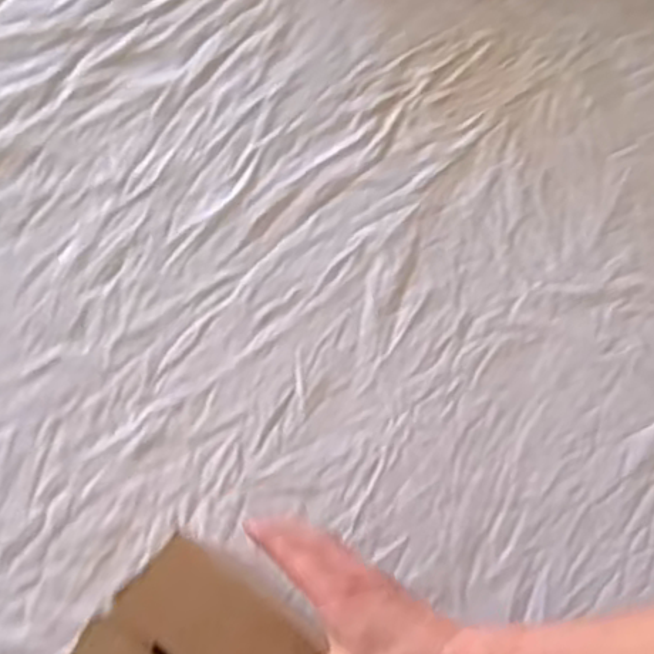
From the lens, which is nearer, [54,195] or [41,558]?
[41,558]

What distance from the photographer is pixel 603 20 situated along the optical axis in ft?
2.683

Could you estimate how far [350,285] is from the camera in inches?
30.39

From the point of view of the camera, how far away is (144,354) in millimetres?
784

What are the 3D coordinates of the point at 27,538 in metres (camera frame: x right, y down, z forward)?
(-0.218, 0.155, 0.750)

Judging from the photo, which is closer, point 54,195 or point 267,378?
point 267,378

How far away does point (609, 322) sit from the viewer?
0.726 m

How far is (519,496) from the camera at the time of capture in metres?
0.694

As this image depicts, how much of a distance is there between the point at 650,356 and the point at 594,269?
83 millimetres

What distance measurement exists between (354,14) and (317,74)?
0.068 meters

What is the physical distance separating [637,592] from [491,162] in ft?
1.189

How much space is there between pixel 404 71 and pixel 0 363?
41.6 cm

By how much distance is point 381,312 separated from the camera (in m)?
0.759

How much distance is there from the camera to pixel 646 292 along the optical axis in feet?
2.388

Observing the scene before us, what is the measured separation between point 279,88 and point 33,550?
0.429 meters

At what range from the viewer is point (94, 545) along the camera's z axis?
0.736 meters

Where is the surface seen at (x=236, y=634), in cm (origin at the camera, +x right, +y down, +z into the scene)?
(-4.8, 17.1, 55.2)

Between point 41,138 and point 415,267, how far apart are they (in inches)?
14.02

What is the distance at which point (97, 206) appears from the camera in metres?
0.830

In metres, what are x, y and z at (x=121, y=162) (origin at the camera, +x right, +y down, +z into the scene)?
(-0.173, -0.143, 0.841)
